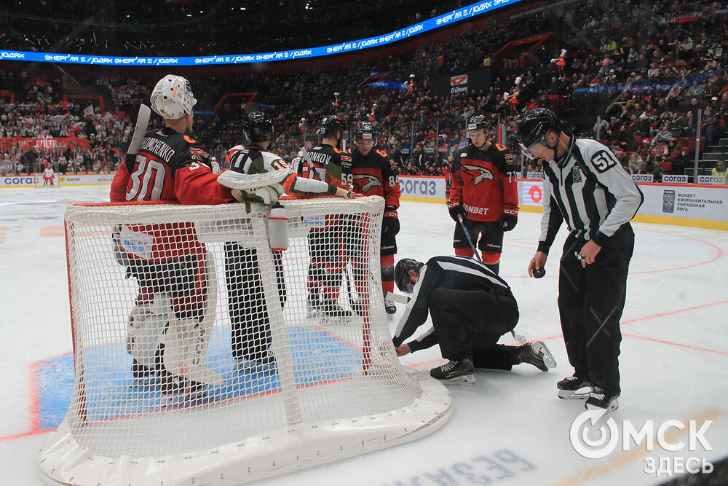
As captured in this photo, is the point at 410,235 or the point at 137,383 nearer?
the point at 137,383

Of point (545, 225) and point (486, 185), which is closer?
point (545, 225)

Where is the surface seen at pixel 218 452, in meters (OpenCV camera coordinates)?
(-0.50, 0.72, 1.81)

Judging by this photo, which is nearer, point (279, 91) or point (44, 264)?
point (44, 264)

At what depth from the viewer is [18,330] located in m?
3.42

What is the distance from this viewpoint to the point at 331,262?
234cm

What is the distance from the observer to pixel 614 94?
11641mm

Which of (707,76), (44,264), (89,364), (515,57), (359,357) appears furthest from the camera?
(515,57)

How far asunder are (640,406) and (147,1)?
32.3 metres

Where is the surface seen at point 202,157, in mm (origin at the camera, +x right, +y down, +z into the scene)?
(-716, -376, 2312)

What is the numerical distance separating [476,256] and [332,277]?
161 centimetres

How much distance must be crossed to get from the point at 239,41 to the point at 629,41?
71.8ft

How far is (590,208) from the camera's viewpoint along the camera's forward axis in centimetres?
227

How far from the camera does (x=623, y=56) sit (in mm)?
12211

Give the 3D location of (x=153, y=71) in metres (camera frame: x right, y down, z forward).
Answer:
(-11.70, -9.57, 29.16)

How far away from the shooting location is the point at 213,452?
5.95 feet

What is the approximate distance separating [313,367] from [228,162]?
152cm

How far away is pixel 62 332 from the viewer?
134 inches

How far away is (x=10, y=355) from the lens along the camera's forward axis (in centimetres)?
295

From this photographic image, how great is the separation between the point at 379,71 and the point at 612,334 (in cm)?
2343

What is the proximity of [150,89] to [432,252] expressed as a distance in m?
27.3

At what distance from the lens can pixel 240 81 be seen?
29.4 metres

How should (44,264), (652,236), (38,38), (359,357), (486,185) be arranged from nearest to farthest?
1. (359,357)
2. (486,185)
3. (44,264)
4. (652,236)
5. (38,38)
